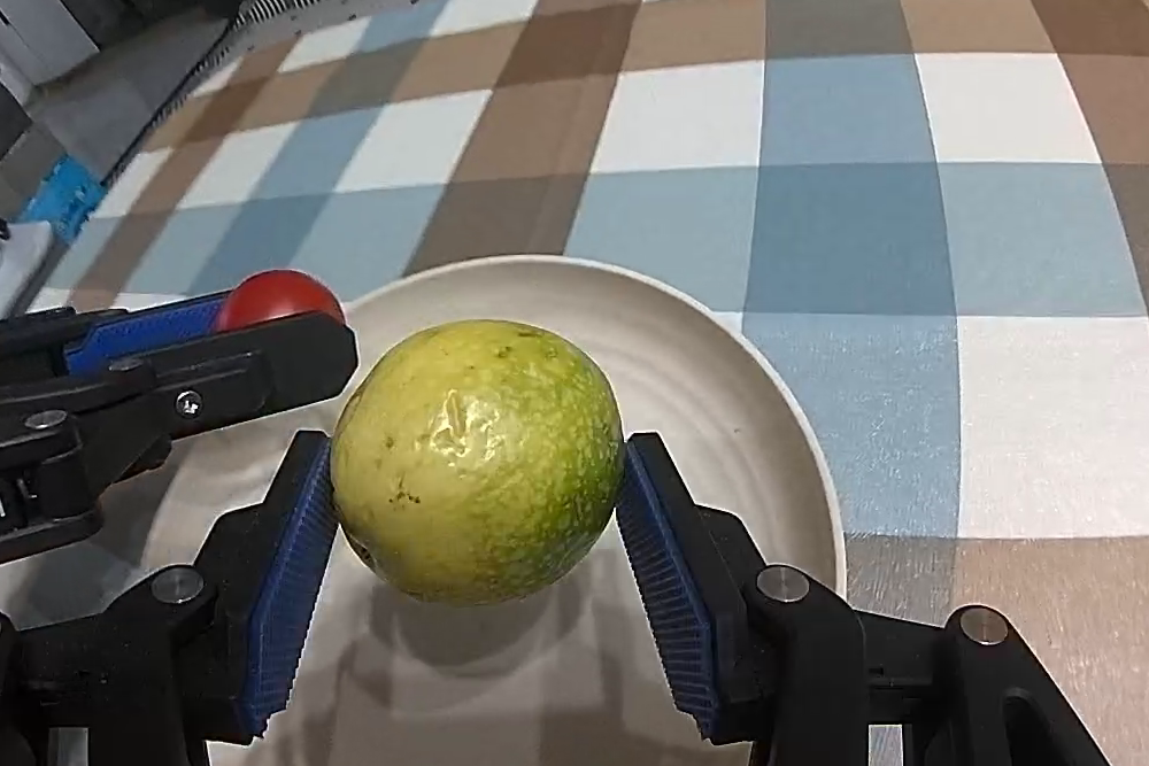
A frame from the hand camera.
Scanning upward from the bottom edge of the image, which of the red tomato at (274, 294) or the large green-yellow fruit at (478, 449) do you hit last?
the red tomato
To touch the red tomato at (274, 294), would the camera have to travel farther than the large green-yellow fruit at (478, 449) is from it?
yes
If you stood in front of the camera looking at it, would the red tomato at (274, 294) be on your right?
yes
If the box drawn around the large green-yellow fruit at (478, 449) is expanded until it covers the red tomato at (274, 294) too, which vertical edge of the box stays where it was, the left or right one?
right
